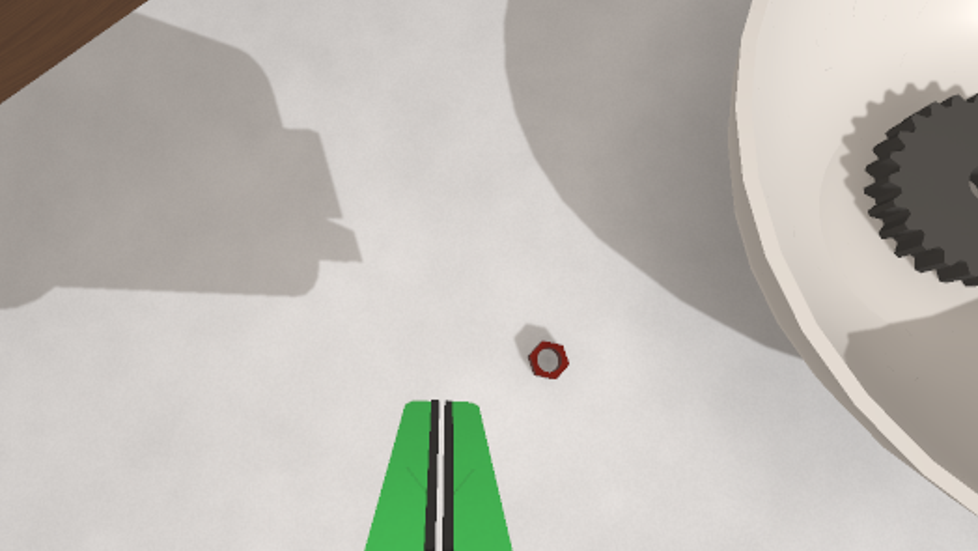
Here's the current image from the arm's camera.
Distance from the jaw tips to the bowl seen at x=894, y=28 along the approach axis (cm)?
8.9
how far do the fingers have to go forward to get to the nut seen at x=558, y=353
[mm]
39
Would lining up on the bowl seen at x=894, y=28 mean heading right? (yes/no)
yes
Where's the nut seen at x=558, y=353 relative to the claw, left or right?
right
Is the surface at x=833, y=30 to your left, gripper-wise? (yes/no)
no
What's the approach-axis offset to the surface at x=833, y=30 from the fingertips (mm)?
82
